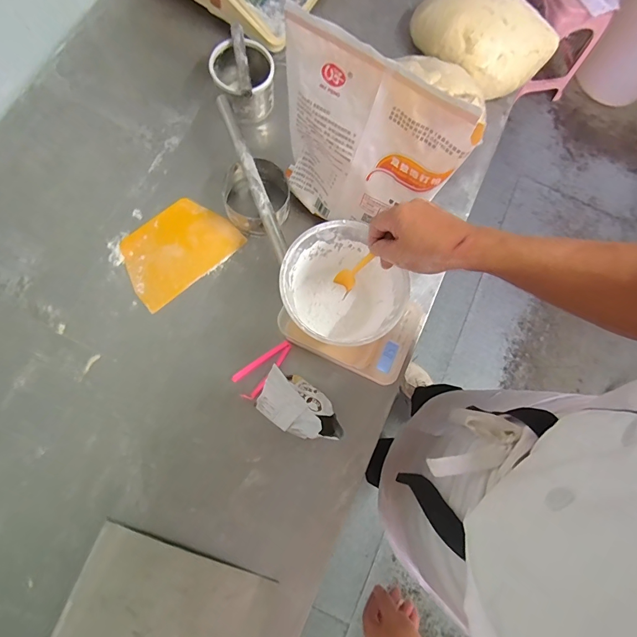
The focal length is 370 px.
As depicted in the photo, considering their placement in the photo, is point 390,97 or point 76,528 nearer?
point 390,97

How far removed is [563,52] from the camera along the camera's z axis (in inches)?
70.94

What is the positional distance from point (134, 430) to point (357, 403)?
349 millimetres

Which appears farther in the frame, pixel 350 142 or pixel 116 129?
pixel 116 129

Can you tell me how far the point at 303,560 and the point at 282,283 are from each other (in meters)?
0.404

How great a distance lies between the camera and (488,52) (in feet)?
2.279

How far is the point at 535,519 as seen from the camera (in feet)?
0.956

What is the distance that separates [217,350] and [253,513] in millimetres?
254

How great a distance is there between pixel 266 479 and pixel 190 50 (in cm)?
81.9

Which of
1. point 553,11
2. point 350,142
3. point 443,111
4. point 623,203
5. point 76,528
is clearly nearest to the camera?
point 443,111

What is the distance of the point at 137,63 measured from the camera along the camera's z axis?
74.0 cm

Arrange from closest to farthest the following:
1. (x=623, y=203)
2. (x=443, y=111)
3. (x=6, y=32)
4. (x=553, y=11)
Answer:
(x=443, y=111) → (x=6, y=32) → (x=553, y=11) → (x=623, y=203)

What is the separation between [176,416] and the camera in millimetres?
576

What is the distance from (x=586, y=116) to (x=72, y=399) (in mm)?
2493

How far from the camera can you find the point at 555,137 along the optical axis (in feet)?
5.959

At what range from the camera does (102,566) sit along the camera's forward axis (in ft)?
1.731

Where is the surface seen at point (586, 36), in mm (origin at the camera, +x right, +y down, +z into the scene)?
(1245, -1310, 1732)

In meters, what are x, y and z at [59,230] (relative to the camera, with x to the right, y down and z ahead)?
(-0.445, -0.151, 0.640)

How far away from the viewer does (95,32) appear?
73.7cm

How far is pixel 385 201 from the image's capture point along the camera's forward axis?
52.5cm

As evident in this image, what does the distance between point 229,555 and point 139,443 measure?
0.211 metres

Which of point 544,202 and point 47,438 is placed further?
point 544,202

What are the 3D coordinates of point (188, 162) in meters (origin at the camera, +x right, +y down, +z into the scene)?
(-0.236, -0.282, 0.674)
